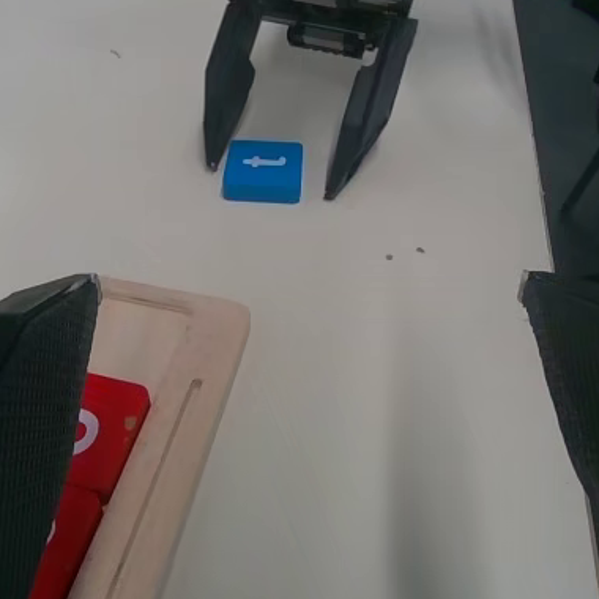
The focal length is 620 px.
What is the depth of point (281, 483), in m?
0.16
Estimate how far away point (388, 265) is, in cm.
21.7
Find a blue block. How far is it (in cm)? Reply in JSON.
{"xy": [264, 172], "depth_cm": 24.6}
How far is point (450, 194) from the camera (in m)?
0.25
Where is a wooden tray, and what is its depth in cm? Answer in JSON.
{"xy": [169, 341], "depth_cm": 18.9}
